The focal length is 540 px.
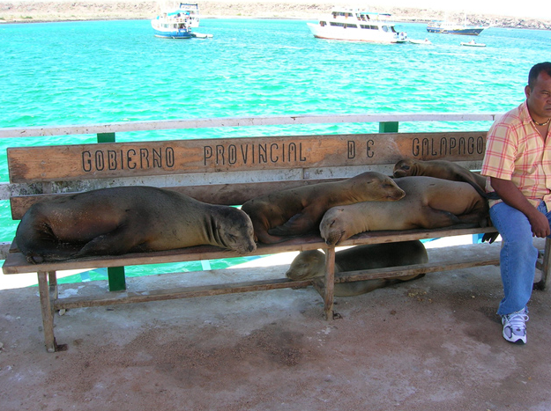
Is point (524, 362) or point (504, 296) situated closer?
point (524, 362)

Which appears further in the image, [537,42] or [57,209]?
[537,42]

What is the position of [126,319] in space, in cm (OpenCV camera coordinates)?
(-104, 79, 374)

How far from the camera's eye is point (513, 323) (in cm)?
351

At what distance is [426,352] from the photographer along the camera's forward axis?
3.36 meters

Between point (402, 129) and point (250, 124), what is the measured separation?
14.9 meters

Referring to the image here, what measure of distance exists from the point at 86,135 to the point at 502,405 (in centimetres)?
1629

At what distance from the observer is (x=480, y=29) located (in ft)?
240

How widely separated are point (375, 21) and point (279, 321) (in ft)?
180

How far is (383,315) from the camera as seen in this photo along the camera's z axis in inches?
150

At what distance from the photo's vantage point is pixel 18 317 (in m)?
3.73

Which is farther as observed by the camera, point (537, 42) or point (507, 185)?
point (537, 42)

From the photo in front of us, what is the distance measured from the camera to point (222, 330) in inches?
142

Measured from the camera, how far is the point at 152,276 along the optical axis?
4560 mm

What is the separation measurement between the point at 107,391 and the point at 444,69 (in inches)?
1448

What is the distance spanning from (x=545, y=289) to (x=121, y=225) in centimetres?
325

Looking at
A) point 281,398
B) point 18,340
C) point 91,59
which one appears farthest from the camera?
point 91,59

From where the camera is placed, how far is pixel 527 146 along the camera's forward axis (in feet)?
12.0

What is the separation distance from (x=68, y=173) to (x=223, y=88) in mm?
24008

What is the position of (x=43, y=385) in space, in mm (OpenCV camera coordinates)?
(-1291, 1001, 2990)

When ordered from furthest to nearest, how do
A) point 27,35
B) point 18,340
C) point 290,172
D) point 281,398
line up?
point 27,35 > point 290,172 > point 18,340 > point 281,398

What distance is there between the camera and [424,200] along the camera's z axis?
407cm

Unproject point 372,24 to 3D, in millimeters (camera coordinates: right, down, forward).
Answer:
(9538, -17859, 52877)
